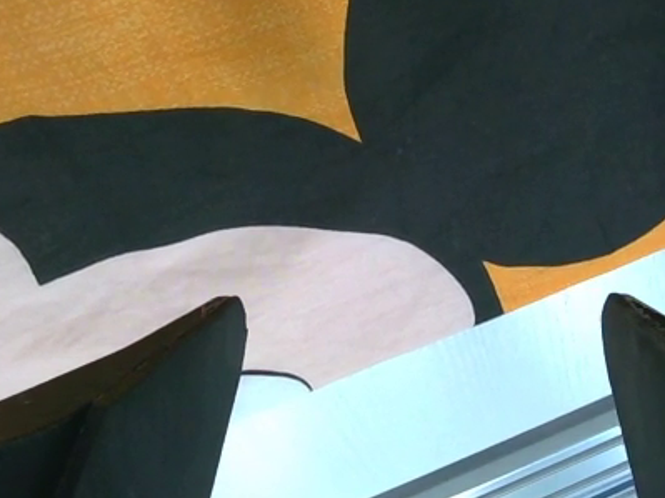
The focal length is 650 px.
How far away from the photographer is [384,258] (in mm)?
230

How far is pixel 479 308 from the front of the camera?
25.5 cm

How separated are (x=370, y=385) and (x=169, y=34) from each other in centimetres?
16.6

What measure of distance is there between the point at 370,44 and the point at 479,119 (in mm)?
45

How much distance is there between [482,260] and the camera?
23.9 cm

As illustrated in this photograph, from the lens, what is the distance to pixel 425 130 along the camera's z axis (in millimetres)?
201

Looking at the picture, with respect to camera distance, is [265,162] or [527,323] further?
[527,323]

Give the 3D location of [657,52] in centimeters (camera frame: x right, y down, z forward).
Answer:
(10.5, -6.4, 19.7)

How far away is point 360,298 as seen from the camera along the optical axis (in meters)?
0.239

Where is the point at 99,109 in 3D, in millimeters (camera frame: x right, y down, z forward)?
(-61, -37, 178)

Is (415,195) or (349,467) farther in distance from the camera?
(349,467)

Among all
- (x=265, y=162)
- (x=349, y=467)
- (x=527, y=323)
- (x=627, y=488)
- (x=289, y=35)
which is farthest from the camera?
(x=627, y=488)

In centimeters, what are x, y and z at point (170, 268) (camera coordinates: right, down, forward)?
(-5.1, 0.6, 21.7)

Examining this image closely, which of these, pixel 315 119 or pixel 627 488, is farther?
pixel 627 488

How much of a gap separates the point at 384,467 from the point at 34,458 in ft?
0.861

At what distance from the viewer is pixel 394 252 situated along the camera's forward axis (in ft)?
0.752

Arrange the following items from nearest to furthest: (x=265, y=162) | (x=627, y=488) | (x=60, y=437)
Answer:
(x=60, y=437) → (x=265, y=162) → (x=627, y=488)

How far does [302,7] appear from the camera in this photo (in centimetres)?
16.9

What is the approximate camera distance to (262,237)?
0.215 m

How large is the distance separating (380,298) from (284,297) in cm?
3.6

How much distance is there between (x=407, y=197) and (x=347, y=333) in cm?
6.2

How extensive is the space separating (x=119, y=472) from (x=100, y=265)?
0.419 ft

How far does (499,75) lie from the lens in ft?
0.632
